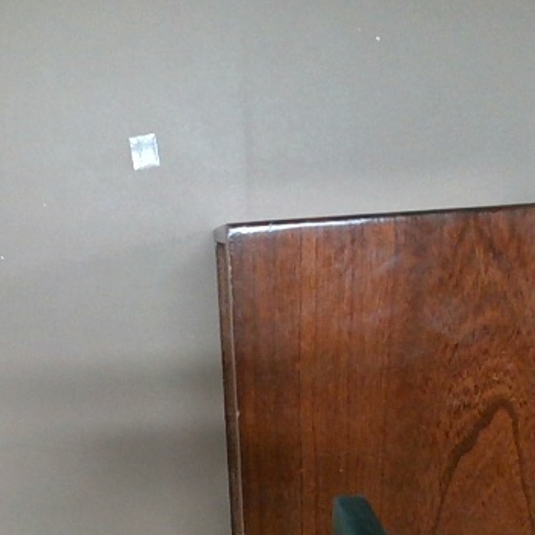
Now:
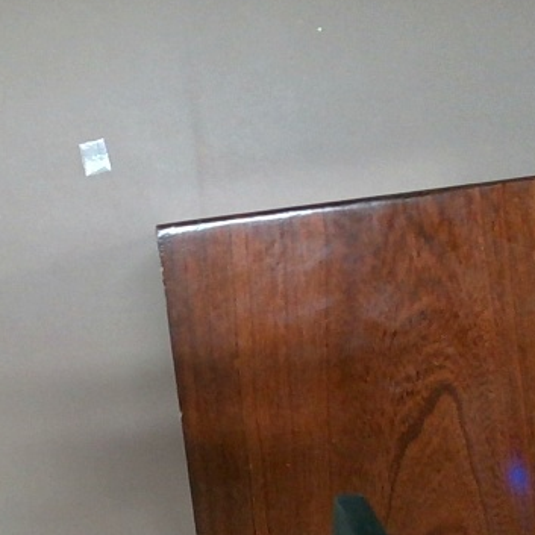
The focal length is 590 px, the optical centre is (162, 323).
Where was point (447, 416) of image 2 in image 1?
[502, 430]
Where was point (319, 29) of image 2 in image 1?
[377, 38]
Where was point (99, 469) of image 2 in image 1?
[127, 463]
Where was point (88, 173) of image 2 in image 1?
[136, 167]
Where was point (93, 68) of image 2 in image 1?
[148, 63]
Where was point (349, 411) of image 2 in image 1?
[405, 420]
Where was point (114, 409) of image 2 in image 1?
[146, 405]
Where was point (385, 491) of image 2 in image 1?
[435, 502]
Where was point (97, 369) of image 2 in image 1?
[132, 363]
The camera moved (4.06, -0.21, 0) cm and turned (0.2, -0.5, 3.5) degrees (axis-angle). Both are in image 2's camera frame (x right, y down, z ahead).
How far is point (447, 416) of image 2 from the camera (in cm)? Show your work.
Match in image 1: (502, 430)
Lens distortion: small
Corrected for the turn = (502, 430) rotated by (-0.2, 0.5, -3.5) degrees = (515, 411)
Shift in x = 515 - 447 = 68 px
Pixels from centre = 515 - 162 = 353 px
Depth = (focal length · move right - pixels from centre · move ahead) / shift = (590 · 4.06 - 353 · 0) / 68 = (2395.4 - 0) / 68 = 2395.4 / 68 = 35.2 cm
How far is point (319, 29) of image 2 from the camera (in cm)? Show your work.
Match in image 1: (377, 38)
Lens distortion: small
Corrected for the turn = (377, 38) rotated by (-0.2, 0.5, -3.5) degrees = (365, 27)
Shift in x = 365 - 319 = 46 px
Pixels from centre = 365 - 162 = 203 px
Depth = (focal length · move right - pixels from centre · move ahead) / shift = (590 · 4.06 - 203 · 0) / 46 = (2395.4 - 0) / 46 = 2395.4 / 46 = 52.1 cm
